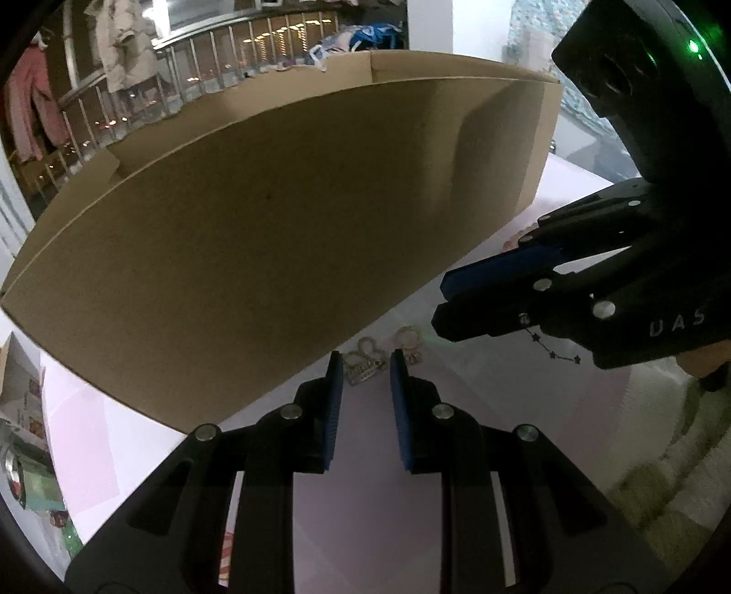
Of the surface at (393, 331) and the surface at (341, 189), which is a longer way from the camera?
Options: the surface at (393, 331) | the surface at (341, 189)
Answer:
the surface at (393, 331)
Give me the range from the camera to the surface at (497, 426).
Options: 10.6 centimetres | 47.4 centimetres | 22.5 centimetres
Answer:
10.6 centimetres
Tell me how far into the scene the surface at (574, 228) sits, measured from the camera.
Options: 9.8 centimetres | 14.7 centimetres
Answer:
9.8 centimetres
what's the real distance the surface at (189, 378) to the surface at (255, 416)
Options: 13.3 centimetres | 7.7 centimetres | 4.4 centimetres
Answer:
4.4 centimetres
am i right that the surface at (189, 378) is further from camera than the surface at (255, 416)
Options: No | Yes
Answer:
No
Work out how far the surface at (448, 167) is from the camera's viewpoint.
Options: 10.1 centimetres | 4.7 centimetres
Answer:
10.1 centimetres
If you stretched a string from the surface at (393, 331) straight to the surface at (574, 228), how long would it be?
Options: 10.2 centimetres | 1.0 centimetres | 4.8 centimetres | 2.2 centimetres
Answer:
10.2 centimetres
